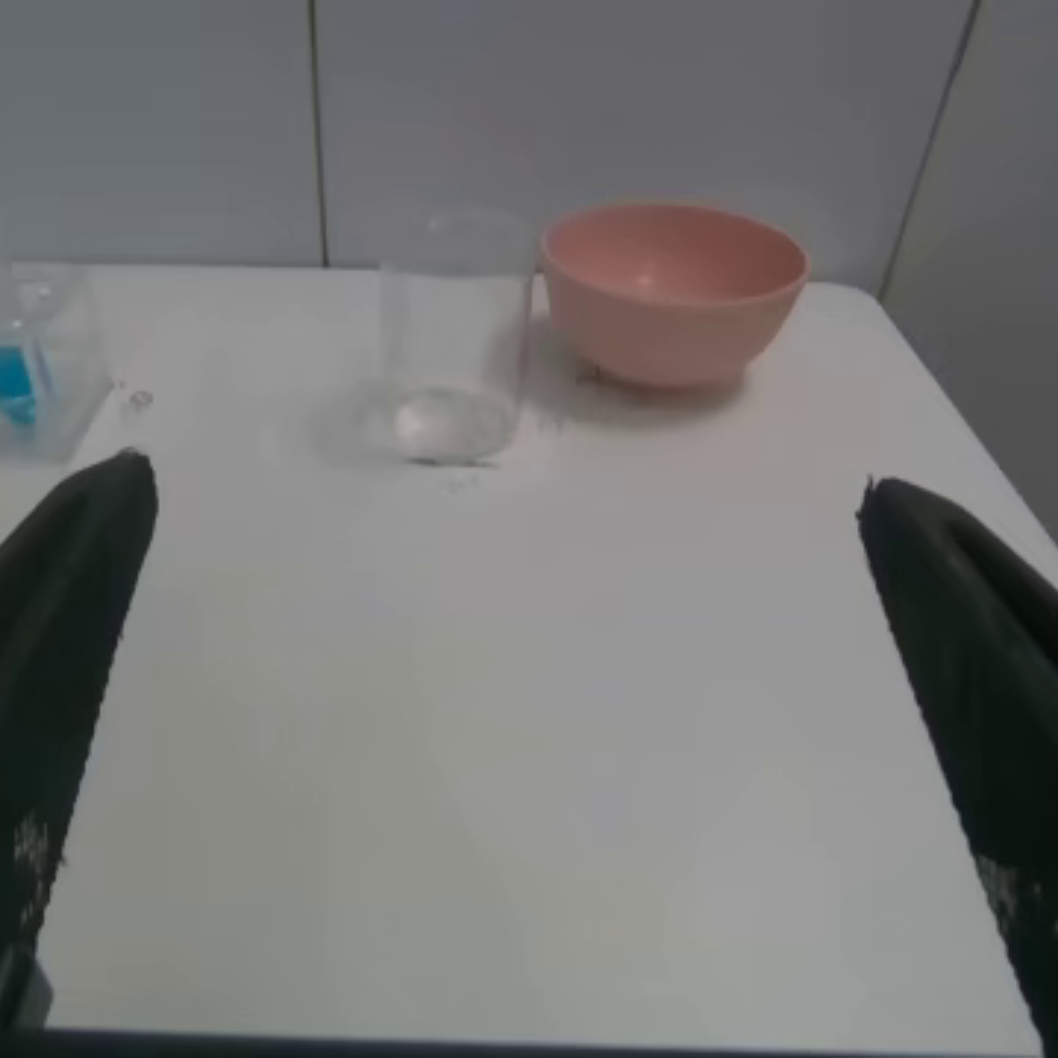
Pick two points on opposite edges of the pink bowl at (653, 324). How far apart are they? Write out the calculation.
True size ≈ 12.6 cm
Edges: (551, 295), (797, 295)
Size in pixels = 797 − 551 = 246 px
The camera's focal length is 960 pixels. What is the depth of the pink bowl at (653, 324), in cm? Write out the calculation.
Distance = focal length × true size / size in pixels = 960 × 12.6 / 246 = 49.2 cm
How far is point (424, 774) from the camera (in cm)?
34.1
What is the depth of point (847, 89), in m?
0.598
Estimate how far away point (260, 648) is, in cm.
39.1
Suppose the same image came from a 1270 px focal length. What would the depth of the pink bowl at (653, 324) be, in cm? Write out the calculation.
Distance = focal length × true size / size in pixels = 1270 × 12.6 / 246 = 65.0 cm
